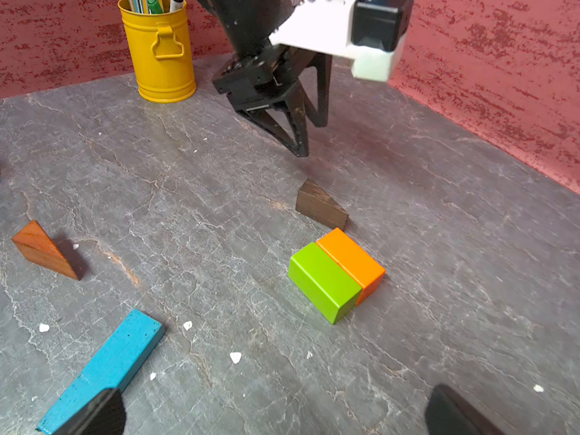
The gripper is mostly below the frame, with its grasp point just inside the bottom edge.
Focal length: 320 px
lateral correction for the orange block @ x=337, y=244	right
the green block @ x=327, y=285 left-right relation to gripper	right
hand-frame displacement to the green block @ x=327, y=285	right: 0.046 m, down: 0.070 m, forward: 0.156 m
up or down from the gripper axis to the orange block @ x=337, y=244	down
